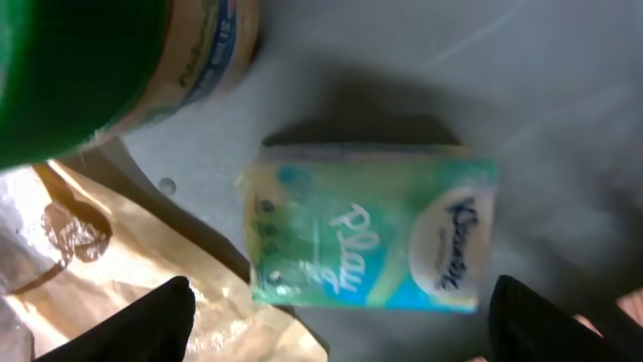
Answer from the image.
Input: Estimate depth: the green-lidded jar @ (120, 60).
1: 4.4 cm
2: 2.0 cm
Output: 1
Input: What's the 3D distance the green-lidded jar @ (120, 60) to the tissue pack @ (372, 226)?
1: 7.0 cm
2: 3.2 cm
Output: 1
Input: Of the surface at (394, 142) and the surface at (377, 204), which is a longer way from the camera?
1: the surface at (377, 204)
2: the surface at (394, 142)
Output: 2
Input: Given 6 cm, is the surface at (540, 69) nearer the camera than that?
1: Yes
2: No
Output: 2
Input: depth of the tissue pack @ (372, 226)
1: 2.6 cm
2: 4.9 cm
3: 17.2 cm
4: 9.2 cm
Output: 4
Input: does the camera sit more than 5 cm from the surface at (520, 300)
1: Yes
2: No
Output: 1
